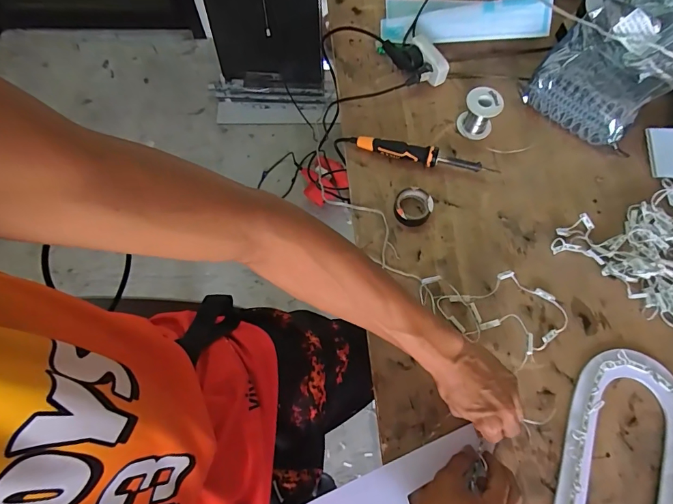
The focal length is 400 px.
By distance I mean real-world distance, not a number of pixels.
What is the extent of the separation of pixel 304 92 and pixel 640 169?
126.0cm

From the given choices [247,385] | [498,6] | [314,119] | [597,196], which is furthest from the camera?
[314,119]

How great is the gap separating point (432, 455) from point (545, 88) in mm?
555

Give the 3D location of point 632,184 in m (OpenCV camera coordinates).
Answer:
(0.443, -0.101, 0.589)

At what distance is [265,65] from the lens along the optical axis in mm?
1763

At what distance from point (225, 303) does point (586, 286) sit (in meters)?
0.48

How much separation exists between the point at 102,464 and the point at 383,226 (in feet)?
1.39

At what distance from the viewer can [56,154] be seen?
19.9 centimetres

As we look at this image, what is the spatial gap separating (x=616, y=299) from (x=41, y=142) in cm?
62.2

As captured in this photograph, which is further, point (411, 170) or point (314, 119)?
point (314, 119)

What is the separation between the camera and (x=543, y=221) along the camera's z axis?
573 millimetres

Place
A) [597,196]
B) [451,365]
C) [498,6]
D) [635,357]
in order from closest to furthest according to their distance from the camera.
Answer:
[451,365], [635,357], [597,196], [498,6]

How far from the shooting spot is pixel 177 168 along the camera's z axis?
0.27 metres

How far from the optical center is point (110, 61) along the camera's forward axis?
1744mm

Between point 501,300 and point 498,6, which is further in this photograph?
point 498,6

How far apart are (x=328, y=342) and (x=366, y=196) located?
0.22 meters

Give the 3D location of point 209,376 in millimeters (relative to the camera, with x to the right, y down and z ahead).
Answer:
(-132, 130, 418)

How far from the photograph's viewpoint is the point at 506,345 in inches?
19.96

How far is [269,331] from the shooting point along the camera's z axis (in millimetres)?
538

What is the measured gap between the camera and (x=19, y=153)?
0.18 meters

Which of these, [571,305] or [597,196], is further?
[597,196]

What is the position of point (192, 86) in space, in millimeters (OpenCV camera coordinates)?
(-579, -666, 1649)

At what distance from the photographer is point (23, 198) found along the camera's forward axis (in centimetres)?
18.9
